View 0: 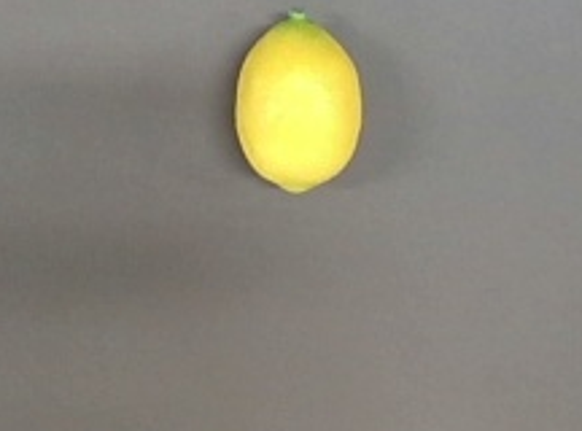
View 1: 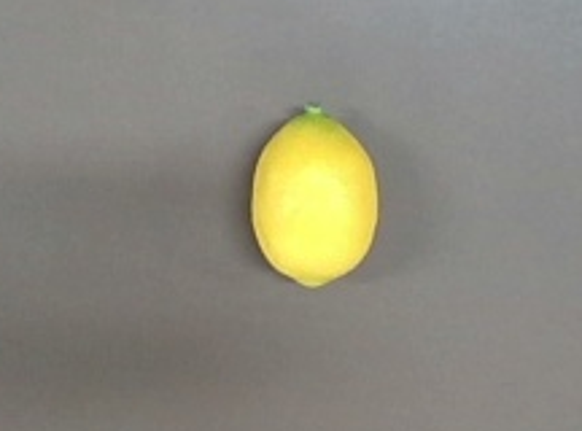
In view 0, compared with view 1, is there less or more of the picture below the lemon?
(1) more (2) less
(1) more
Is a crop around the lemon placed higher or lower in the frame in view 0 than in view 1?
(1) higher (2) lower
(1) higher
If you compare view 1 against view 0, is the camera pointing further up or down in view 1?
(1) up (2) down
(1) up
